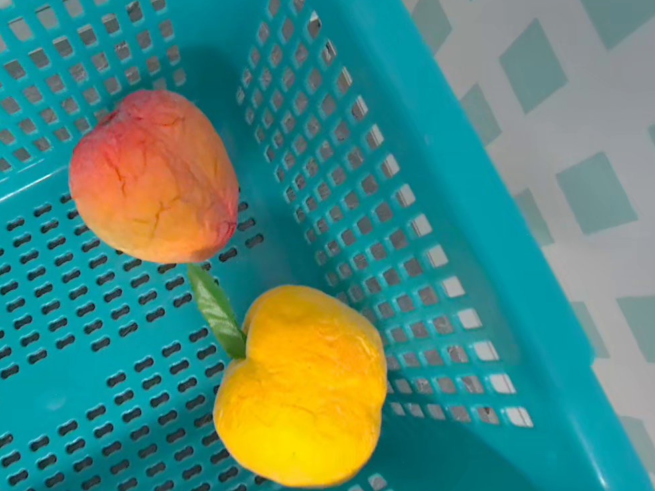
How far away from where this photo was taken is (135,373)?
0.206 meters

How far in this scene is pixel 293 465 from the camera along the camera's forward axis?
159 mm

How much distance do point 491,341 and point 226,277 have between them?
126 mm

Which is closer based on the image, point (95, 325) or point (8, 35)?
point (8, 35)

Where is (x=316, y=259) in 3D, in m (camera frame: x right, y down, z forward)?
(-0.007, 0.007, 0.225)

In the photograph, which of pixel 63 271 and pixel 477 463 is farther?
pixel 63 271

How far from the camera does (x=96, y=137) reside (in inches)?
6.45

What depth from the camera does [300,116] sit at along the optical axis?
19.3 centimetres

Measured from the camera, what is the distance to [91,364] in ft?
0.663

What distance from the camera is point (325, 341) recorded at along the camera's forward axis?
0.547ft

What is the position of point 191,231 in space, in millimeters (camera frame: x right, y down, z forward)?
(-56, -5, 178)

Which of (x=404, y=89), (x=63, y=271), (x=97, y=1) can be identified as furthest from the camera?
(x=63, y=271)

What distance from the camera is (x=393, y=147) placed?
15.6 cm

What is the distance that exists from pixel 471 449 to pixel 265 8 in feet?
0.585

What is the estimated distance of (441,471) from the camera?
0.184 m

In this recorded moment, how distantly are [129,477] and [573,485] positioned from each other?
17.8 cm

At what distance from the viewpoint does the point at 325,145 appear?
0.190 m

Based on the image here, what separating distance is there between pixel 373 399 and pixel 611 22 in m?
0.160

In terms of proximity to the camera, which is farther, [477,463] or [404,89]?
[477,463]

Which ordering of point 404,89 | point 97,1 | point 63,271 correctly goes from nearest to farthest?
1. point 404,89
2. point 97,1
3. point 63,271

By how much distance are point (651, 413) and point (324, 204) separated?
187mm

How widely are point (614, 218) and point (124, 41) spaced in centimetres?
22.5

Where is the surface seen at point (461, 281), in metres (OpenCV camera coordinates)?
(0.041, 0.011, 0.154)
